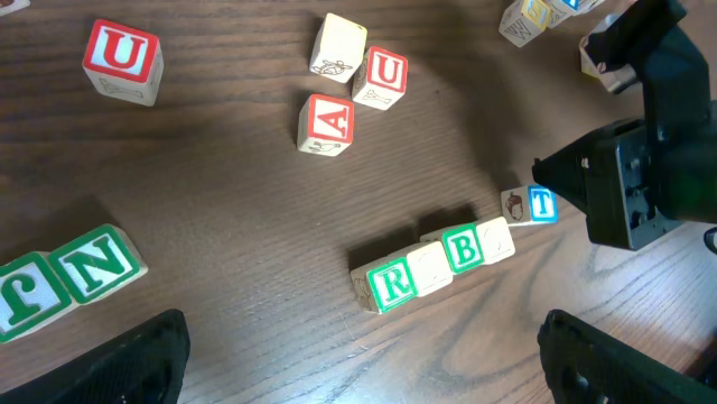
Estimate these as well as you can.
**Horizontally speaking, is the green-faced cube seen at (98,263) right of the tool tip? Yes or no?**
no

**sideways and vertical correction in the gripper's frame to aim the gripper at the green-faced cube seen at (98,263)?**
left by 12.6 cm, then down by 3.0 cm

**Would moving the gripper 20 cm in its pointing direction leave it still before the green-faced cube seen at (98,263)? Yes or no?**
no

